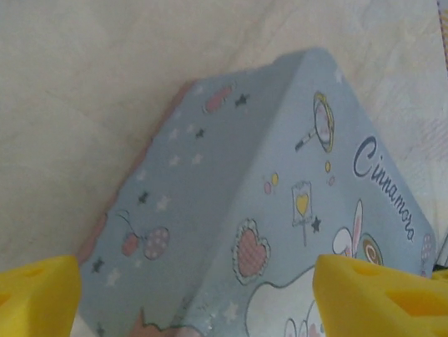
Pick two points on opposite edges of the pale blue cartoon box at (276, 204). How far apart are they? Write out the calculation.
Real size ≈ 14.3 cm
Endpoints: (83, 318), (381, 143)
Apparent size = √((381 − 83)² + (318 − 143)²) = 346 px
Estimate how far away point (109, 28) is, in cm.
14.7
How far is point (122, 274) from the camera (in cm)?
11.1
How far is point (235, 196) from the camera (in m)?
0.10
